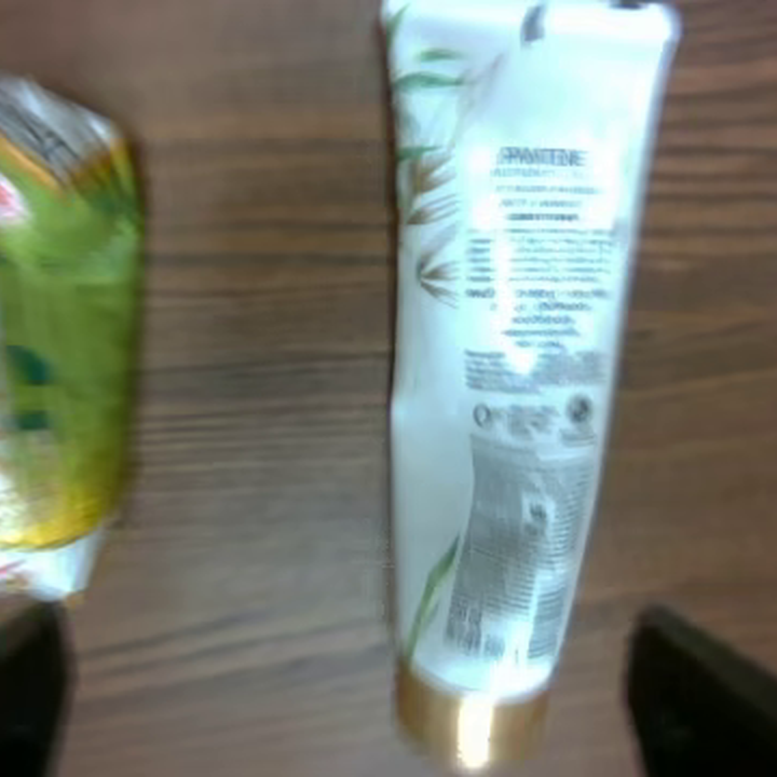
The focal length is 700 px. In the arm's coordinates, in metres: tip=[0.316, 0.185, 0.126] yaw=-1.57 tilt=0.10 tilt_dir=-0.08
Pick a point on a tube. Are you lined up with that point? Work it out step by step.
Tube: pixel (527, 78)
Going straight down, the gripper lands at: (344, 357)
Error right in the picture ≈ 0.049 m
Error up in the picture ≈ 0.082 m
Picture right, in the arm's axes = (cos(yaw), sin(yaw)) = (cos(-1.57), sin(-1.57)) = (0.001, -1.000)
Picture up, in the arm's axes = (-sin(yaw), cos(yaw)) = (1.000, 0.001)
Move = error right × picture right + error up × picture up = 0.049 × (0.001, -1.000) + 0.082 × (1.000, 0.001) = (0.082, -0.049) m
Target = tip + move = (0.316, 0.185) + (0.082, -0.049) = (0.398, 0.136) m
Distance to move = √(0.082² + (-0.049)²) = 0.096 m
Lined up (within 0.02 m)? 0.096 ≥ 0.02, so no
